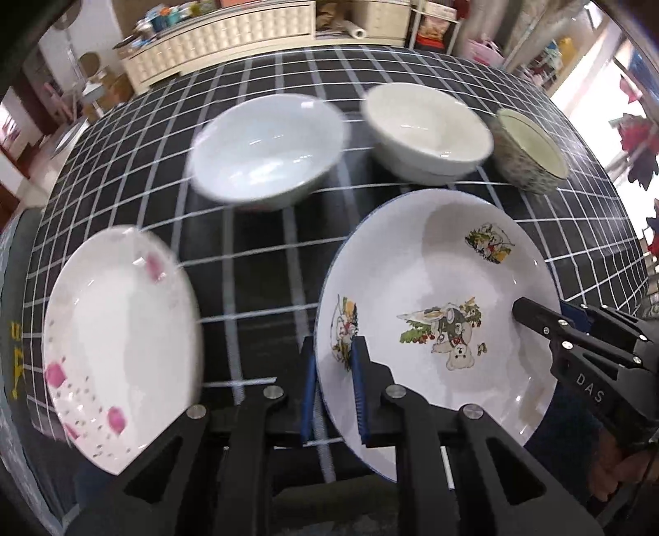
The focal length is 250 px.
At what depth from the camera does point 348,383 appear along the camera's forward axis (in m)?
0.10

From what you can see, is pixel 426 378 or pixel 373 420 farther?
pixel 426 378

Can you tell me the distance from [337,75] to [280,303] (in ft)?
1.03

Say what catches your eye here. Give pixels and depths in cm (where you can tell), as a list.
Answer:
- speckled bowl [531, 148]: 20.7 cm
- bluish-white bowl [267, 148]: 18.5 cm
- white cartoon-print plate [436, 297]: 14.7 cm
- cream bowl [428, 132]: 20.7 cm
- cream cabinet [230, 37]
- table [255, 280]: 17.3 cm

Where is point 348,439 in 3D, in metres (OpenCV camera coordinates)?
(0.006, 0.068, 0.090)

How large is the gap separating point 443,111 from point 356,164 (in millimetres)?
104

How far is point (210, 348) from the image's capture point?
15.6cm

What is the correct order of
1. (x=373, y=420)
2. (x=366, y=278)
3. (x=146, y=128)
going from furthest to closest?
(x=146, y=128) → (x=366, y=278) → (x=373, y=420)

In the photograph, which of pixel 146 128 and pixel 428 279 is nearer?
pixel 428 279

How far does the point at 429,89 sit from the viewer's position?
17.7cm

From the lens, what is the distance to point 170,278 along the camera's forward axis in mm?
130

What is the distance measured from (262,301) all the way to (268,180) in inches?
3.74

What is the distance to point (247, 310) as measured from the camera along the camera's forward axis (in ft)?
0.54

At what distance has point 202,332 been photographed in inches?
6.27

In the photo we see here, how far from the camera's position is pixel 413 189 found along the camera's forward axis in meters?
0.20

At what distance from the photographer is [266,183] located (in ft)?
0.61

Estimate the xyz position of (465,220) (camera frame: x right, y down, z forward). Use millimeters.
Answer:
(87, -36, 147)

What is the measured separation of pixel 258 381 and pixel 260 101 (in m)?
0.21
